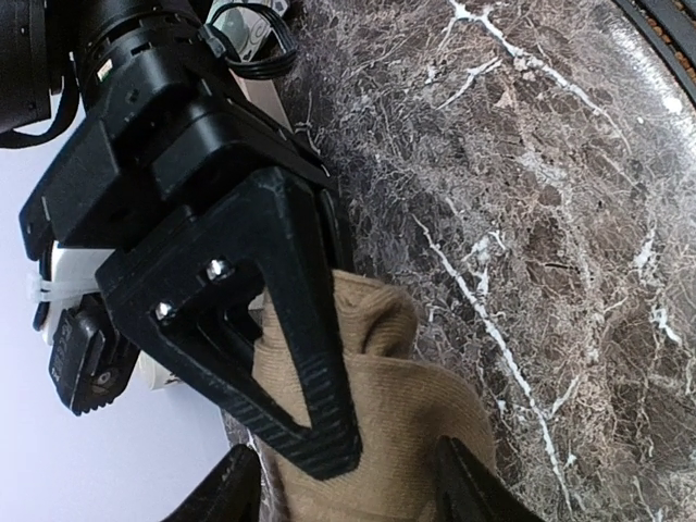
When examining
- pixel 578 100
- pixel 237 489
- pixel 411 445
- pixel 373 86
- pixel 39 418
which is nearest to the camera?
pixel 237 489

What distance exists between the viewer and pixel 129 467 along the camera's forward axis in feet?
1.533

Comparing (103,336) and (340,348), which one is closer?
(340,348)

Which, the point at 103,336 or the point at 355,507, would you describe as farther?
the point at 103,336

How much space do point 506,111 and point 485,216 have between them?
0.085m

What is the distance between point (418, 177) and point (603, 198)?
0.157 metres

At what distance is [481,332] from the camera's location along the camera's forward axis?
0.888ft

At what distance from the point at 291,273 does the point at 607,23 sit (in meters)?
0.293

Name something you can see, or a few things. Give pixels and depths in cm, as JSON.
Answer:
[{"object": "dark marble table", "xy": [566, 219], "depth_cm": 22.4}, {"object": "plain tan sock", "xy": [424, 423], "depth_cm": 9.0}]

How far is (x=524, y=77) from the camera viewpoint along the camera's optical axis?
239mm

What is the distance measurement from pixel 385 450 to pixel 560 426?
0.211 m

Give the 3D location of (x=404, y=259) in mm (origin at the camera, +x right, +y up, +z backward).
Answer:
(57, 3, -324)

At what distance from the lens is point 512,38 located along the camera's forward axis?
24.2 cm

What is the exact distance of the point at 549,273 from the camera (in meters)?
0.233

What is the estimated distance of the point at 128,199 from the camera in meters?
0.075

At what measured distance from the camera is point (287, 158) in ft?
0.292

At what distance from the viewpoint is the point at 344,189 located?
0.377 m

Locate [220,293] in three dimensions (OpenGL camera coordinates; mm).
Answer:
(-32, -8, -98)
